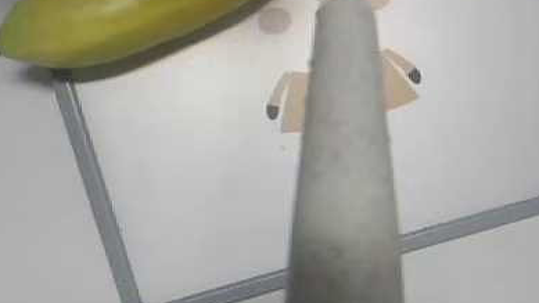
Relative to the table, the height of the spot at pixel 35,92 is 0.0 centimetres.
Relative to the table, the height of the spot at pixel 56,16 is 3.7 centimetres.
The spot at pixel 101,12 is 3.7 centimetres above the table.
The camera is 29.6 centimetres above the table.
